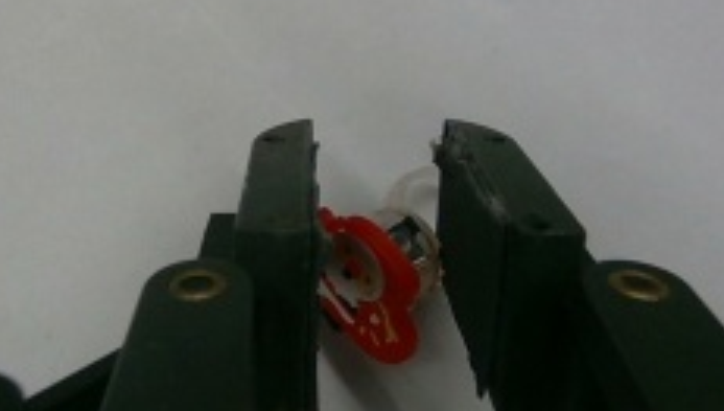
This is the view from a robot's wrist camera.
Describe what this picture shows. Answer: Two dark gripper jaws are on either side of a small red trinket with a clear, curved piece attached, against a plain pale surface.
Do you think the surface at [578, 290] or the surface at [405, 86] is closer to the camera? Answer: surface at [578, 290]
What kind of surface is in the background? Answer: The background is a plain, pale grey or white surface.
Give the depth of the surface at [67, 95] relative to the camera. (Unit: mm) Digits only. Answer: 127
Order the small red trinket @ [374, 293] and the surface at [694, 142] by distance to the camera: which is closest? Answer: small red trinket @ [374, 293]
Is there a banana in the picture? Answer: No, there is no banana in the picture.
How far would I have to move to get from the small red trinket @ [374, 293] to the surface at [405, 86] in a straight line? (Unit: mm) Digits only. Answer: 59
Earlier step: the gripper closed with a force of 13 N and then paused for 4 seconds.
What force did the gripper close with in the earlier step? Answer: The gripper closed with a force of 13 N.
